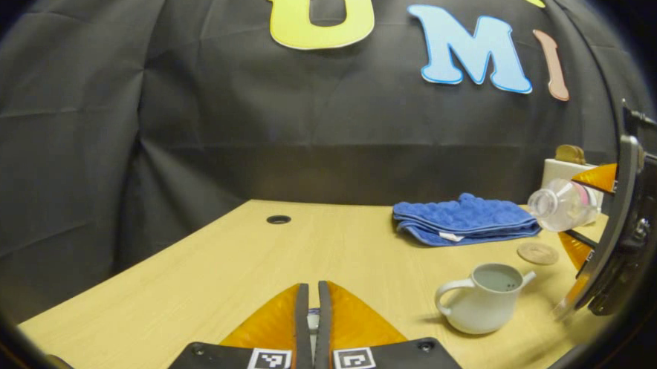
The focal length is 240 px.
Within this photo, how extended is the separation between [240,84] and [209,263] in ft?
1.818

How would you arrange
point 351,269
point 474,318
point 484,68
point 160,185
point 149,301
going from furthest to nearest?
point 160,185 → point 484,68 → point 351,269 → point 149,301 → point 474,318

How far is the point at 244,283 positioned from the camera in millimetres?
287

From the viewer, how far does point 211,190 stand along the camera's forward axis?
2.283 ft

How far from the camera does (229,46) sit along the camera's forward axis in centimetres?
57.0

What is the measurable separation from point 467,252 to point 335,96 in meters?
0.526

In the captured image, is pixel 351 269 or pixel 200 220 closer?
pixel 351 269

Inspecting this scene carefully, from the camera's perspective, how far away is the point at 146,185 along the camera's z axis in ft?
2.163

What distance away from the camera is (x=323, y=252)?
400 millimetres

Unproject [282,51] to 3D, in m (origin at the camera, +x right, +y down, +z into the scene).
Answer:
(-0.127, -0.436, 0.578)

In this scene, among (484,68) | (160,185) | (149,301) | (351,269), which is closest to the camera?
(149,301)

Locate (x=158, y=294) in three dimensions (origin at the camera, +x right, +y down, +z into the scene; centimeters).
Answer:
(-21.7, 16.7, 22.0)

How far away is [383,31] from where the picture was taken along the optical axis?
550 millimetres

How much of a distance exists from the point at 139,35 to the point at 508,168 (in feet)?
4.470

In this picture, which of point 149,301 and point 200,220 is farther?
point 200,220

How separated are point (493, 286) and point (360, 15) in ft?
2.540

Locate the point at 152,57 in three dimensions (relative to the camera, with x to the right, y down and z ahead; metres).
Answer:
(-0.629, -0.526, 0.566)

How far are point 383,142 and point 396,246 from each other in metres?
0.317

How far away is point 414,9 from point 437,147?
0.516 meters

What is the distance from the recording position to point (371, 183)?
0.639 meters

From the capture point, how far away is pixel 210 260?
33.6 centimetres

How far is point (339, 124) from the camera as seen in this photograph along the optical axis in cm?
61.2

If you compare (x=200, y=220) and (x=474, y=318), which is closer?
(x=474, y=318)
